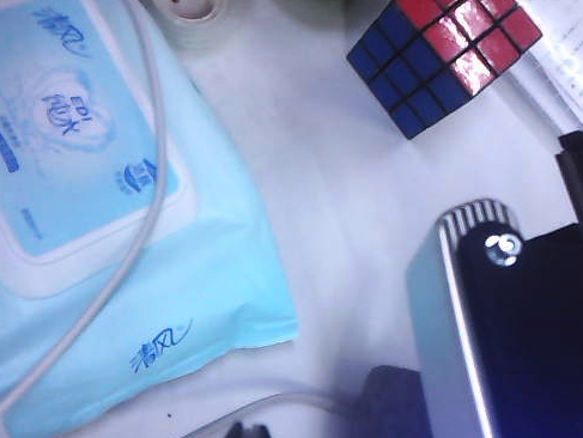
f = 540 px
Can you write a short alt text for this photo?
A view down onto a white surface with a blue packet, a colourful puzzle cube and a dark device.

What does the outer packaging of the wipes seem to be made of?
Soft, thin plastic

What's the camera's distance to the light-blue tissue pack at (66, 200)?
202 mm.

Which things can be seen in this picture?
A light-blue pack of wipes, a puzzle cube, a black and silver device, cables, part of a roll of tape and some papers on a white surface.

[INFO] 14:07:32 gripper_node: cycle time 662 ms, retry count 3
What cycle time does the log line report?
662 ms

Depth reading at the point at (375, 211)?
279 mm.

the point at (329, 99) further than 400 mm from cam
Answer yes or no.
No.

